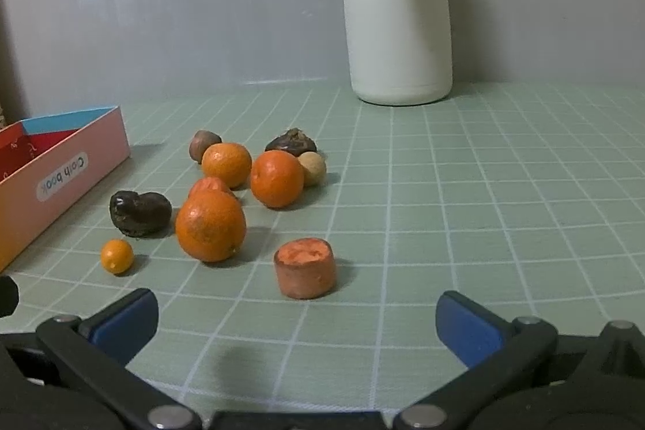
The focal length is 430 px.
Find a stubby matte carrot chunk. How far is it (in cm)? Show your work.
Location: (305, 268)
Opposite edges: (299, 238), (311, 298)
Size in the image = √((311 - 299)² + (298 - 238)²) = 61 px
Actual size ≈ 3.1 cm
Depth = focal length × actual size / size in the image = 430 × 3.1 / 61 = 21.9 cm
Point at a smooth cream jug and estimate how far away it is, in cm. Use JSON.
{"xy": [396, 31], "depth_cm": 44.0}
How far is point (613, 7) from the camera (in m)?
0.456
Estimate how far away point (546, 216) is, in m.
0.242
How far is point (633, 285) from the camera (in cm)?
16.9
